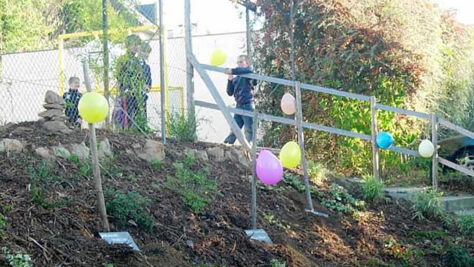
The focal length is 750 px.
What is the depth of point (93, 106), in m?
5.91
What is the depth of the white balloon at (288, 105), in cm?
1225.4
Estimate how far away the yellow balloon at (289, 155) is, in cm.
868.0
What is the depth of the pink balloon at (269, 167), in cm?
790.6
